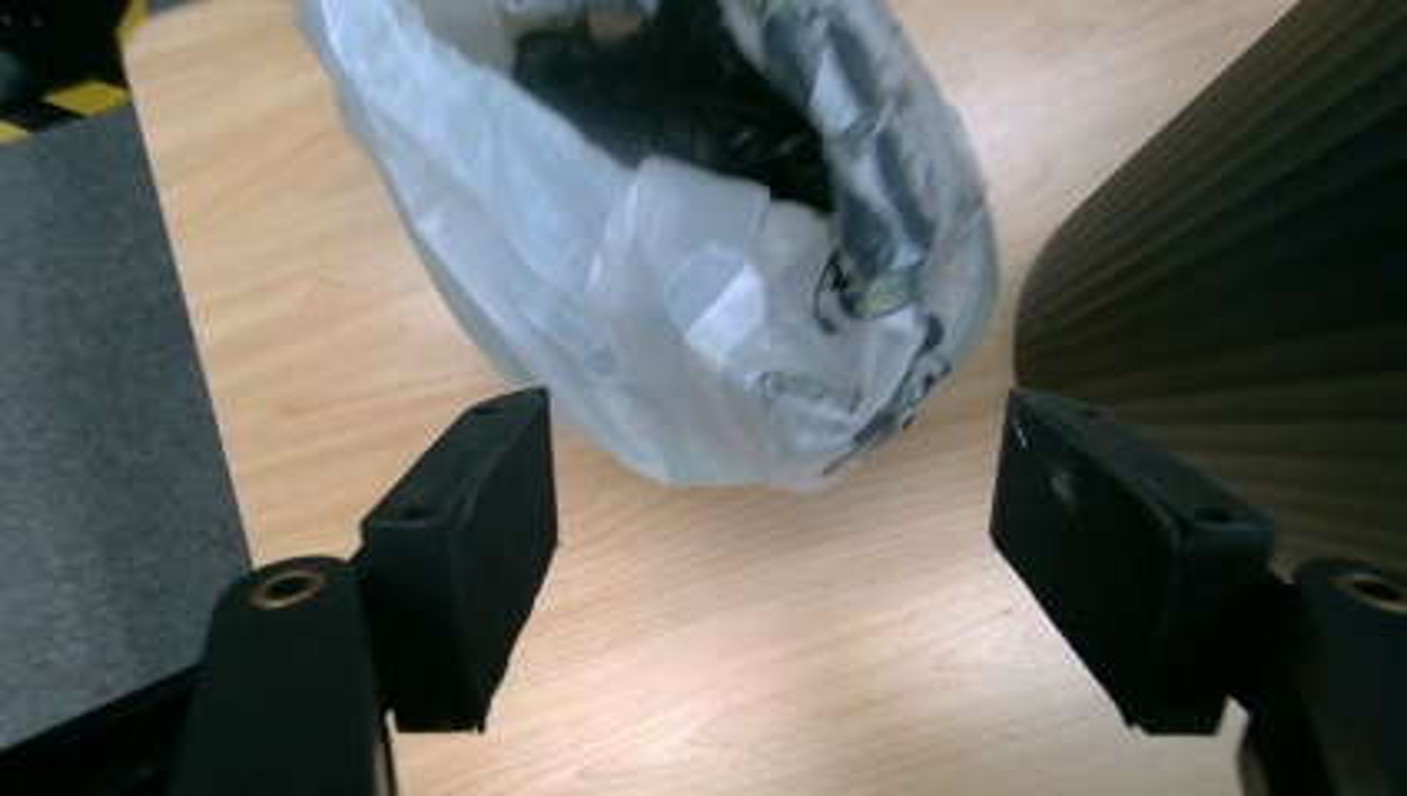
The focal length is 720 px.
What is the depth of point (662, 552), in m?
0.367
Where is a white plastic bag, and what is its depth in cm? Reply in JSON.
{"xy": [741, 326], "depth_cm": 18.5}
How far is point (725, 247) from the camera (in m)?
0.192
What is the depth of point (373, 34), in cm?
20.3
